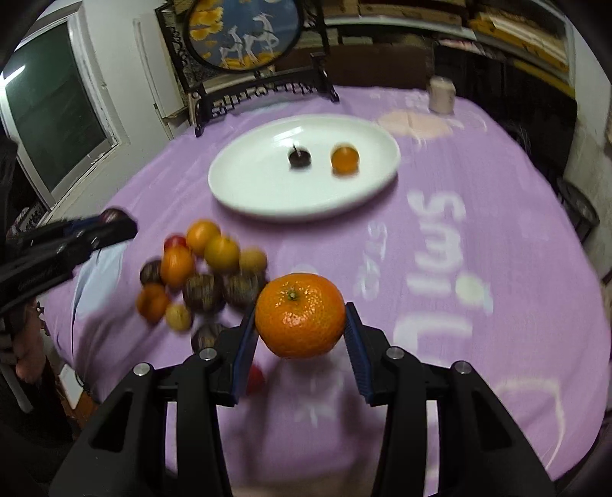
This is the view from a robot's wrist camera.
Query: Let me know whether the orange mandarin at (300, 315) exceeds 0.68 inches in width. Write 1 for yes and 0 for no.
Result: 1
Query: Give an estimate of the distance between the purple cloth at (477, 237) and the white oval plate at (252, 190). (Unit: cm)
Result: 27.3
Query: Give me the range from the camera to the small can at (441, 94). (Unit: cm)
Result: 38.0
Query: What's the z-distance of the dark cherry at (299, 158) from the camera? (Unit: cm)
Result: 29.7
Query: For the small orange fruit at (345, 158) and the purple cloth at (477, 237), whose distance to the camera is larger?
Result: small orange fruit
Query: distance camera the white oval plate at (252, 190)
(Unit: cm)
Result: 29.2
